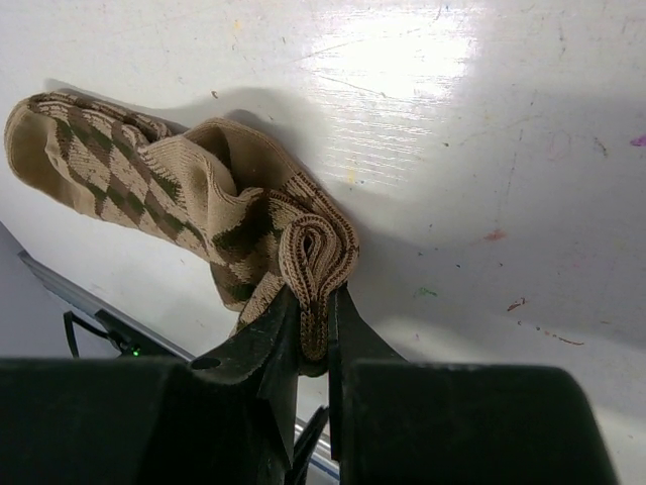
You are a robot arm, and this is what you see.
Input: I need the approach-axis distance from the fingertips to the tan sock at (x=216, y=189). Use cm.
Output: The tan sock at (x=216, y=189) is 1.8 cm ahead.
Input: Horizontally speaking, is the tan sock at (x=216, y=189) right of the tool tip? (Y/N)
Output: N
